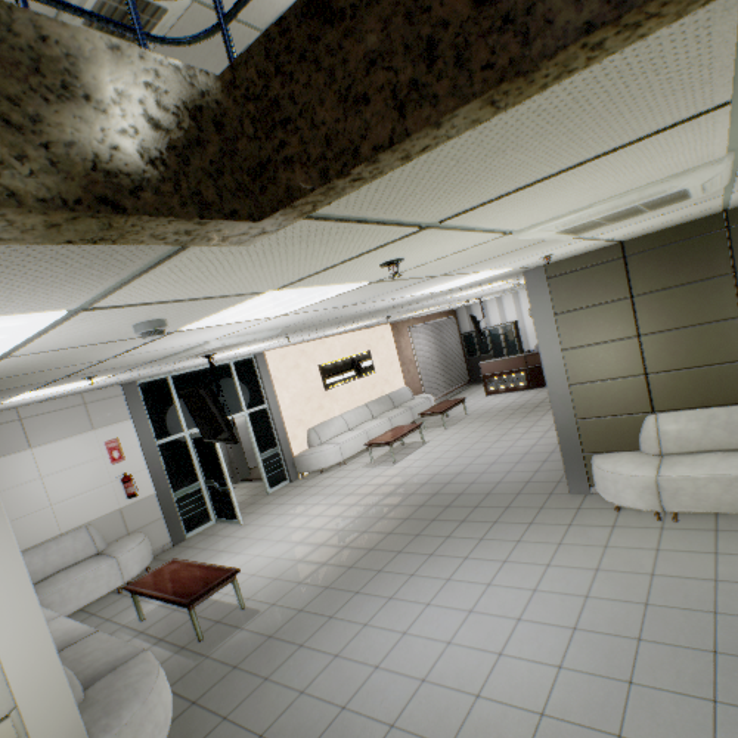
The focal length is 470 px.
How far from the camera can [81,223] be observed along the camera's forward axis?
0.78 meters

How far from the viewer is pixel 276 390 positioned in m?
11.7

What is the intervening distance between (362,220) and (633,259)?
17.9ft

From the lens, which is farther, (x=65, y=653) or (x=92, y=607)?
(x=92, y=607)

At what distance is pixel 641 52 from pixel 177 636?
6.65m

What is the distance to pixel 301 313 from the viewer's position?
4284mm

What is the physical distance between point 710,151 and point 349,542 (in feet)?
21.1

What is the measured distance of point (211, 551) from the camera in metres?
8.15

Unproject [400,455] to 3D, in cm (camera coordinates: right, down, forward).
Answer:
(77, 215, 1152)

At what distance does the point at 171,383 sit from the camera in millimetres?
9582

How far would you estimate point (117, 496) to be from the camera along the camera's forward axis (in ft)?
27.3

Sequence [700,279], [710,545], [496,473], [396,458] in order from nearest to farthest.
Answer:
[710,545]
[700,279]
[496,473]
[396,458]

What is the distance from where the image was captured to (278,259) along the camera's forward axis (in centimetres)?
183

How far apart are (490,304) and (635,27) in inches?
766

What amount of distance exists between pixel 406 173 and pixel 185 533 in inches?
377

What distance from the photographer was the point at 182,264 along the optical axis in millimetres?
1539

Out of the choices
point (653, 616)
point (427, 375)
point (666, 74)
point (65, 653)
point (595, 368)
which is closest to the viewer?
point (666, 74)

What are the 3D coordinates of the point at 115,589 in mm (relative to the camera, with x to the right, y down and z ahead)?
(-4197, 3664, 7470)

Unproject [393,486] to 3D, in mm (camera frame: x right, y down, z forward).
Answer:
(479, 2357, 9272)

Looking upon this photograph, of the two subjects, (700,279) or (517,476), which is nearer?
(700,279)

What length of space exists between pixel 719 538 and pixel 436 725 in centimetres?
363

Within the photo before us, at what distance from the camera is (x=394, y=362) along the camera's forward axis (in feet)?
52.8

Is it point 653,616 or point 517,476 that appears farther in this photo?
point 517,476
